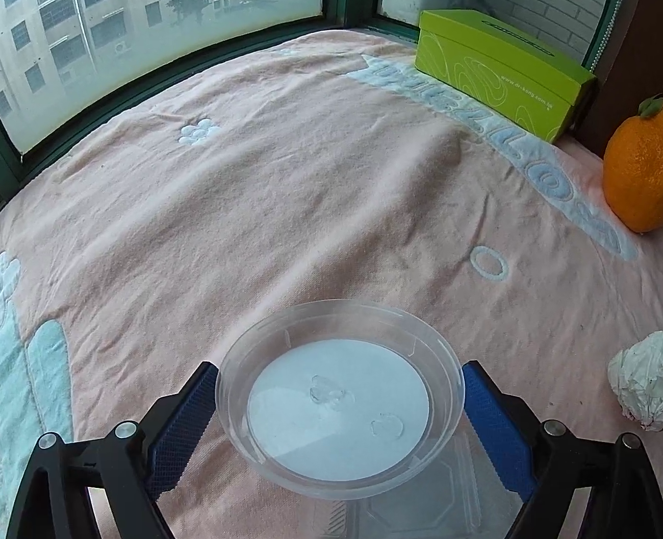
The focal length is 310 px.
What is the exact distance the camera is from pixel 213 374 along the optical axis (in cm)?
11.3

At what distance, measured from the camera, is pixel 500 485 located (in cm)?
11.3

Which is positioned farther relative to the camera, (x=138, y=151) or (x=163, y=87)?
(x=163, y=87)

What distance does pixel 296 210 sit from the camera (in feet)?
0.65

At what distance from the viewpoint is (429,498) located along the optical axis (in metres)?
0.11

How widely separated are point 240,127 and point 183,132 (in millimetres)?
59

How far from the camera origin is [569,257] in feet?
0.62

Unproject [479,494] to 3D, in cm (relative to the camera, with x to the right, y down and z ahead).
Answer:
(7.2, 10.9, 11.1)

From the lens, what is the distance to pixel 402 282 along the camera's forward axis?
0.566 ft

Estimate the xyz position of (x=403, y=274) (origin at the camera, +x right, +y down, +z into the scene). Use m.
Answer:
(0.041, 0.003, 0.175)

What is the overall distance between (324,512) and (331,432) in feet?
0.14

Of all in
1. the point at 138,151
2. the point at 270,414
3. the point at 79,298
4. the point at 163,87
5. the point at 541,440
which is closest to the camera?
the point at 541,440

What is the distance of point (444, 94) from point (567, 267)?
0.24 m

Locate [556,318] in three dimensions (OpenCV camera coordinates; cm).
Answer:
(14.5, 3.0, 16.3)

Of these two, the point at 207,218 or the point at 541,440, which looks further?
the point at 207,218

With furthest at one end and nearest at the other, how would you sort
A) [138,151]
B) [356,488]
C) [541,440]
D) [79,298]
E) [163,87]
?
[163,87] > [138,151] > [79,298] > [356,488] > [541,440]

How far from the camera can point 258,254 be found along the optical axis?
180 mm

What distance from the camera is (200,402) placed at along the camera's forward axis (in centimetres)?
9.7

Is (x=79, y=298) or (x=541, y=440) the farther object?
(x=79, y=298)

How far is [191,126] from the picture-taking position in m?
0.26

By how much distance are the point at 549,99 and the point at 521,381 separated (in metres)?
0.28

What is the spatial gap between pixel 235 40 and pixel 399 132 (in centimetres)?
34.0

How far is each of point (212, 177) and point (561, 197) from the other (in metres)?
0.30
